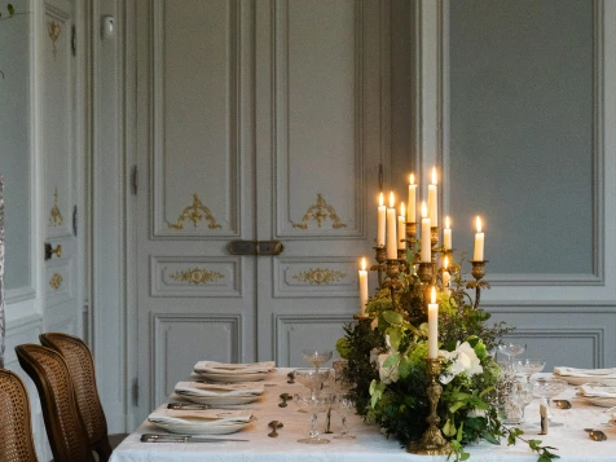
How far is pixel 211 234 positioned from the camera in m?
6.28

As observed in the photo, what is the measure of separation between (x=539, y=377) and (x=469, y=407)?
30.2 inches

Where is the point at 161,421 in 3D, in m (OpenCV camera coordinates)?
(-0.34, 0.45, 2.80)

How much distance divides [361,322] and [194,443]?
72cm

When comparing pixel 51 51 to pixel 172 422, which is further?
pixel 51 51

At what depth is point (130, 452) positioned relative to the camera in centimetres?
261

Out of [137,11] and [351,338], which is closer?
[351,338]

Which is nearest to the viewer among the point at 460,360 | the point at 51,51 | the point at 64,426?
the point at 460,360

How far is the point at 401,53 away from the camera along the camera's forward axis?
6.18 meters

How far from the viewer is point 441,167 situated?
19.2 ft

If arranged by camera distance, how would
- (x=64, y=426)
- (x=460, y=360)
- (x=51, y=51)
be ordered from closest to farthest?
1. (x=460, y=360)
2. (x=64, y=426)
3. (x=51, y=51)

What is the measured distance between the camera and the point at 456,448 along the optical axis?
2.57 metres

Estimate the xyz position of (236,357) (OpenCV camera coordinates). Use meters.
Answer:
(-0.38, 0.66, 6.29)

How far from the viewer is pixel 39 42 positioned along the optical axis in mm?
5213

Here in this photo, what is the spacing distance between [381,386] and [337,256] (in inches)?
140

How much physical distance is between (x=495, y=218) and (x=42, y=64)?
2.25 metres

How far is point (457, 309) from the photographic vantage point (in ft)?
10.2

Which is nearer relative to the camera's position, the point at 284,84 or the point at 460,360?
the point at 460,360

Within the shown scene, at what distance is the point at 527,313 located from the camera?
5859 mm

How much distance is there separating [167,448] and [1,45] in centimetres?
256

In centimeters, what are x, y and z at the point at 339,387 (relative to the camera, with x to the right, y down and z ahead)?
(8, 42, 322)

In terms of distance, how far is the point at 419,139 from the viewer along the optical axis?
5.85 m

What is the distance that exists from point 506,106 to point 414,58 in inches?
19.6
